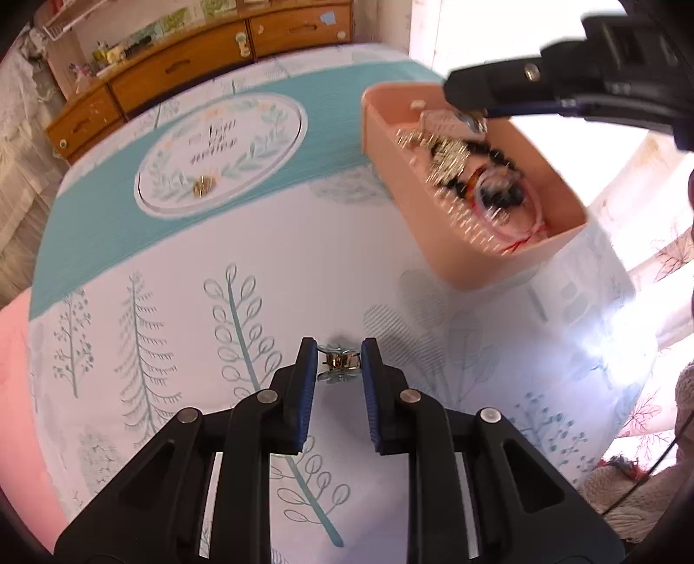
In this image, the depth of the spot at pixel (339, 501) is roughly 10.2 cm.
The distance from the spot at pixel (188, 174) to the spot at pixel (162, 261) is 9.3 cm.
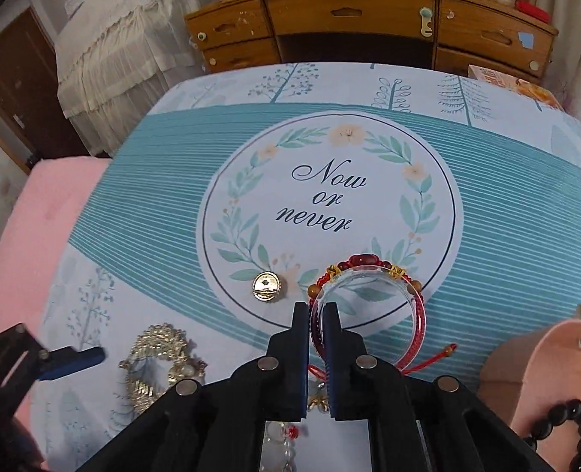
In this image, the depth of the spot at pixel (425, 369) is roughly 11.5 cm.
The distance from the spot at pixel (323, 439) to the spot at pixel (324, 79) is 33.2 cm.
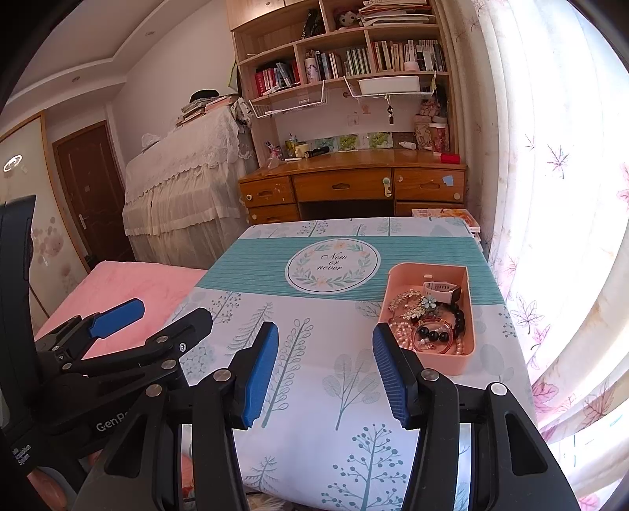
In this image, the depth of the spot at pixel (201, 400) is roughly 6.3 cm.
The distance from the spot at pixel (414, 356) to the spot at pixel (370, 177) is 102.8 cm.
